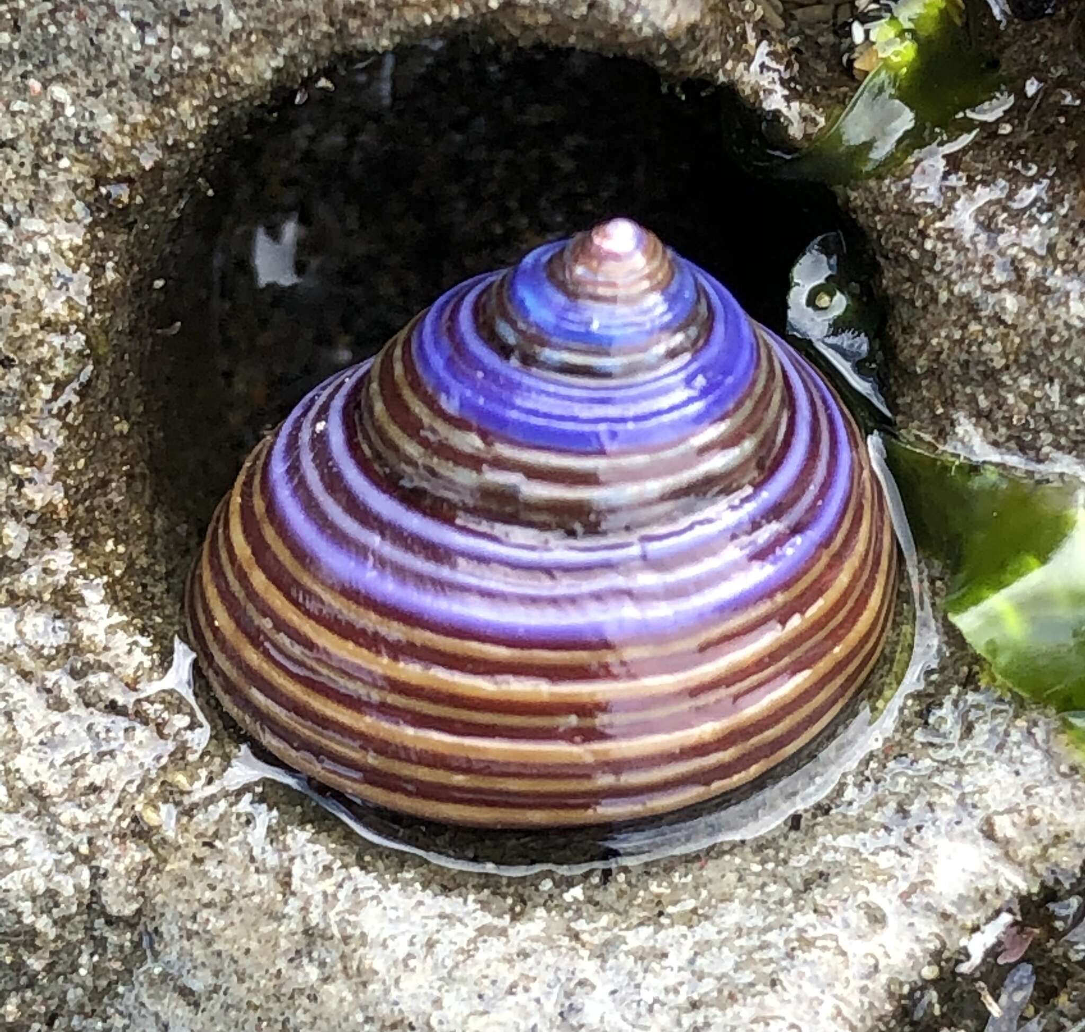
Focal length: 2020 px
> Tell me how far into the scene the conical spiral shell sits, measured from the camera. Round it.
7 centimeters.
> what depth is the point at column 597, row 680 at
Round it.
7 centimeters.
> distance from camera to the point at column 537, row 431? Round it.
7 centimeters.
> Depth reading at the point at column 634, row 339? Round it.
7 centimeters.
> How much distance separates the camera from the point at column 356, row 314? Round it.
8 centimeters.
